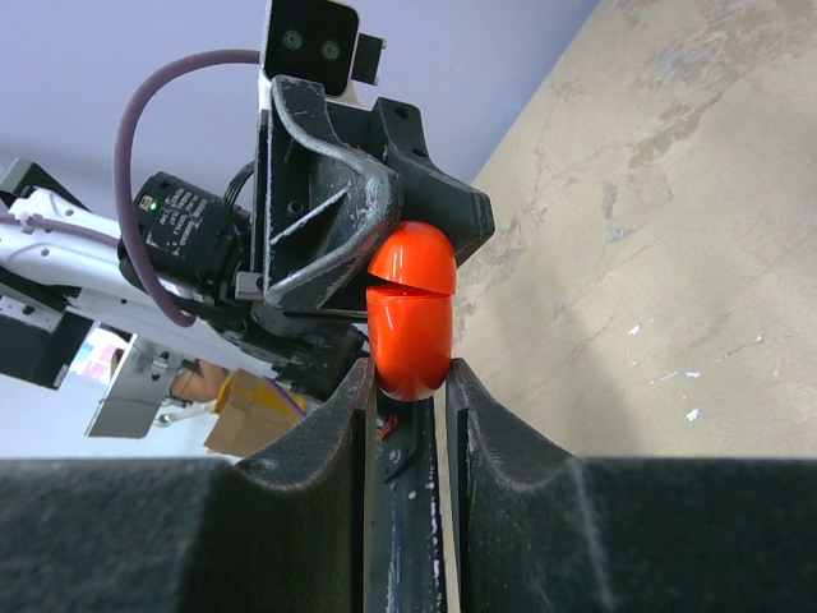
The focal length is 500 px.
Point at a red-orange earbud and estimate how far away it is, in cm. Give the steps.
Pixel: (410, 309)
Edges: (405, 400), (414, 223)
Size in pixels = √((414 − 405)² + (400 − 223)²) = 177 px
Physical size ≈ 4.8 cm
Distance = focal length × physical size / size in pixels = 500 × 4.8 / 177 = 13.6 cm
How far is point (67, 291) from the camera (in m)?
0.435
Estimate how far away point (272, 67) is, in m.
0.238
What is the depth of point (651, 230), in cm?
33.4
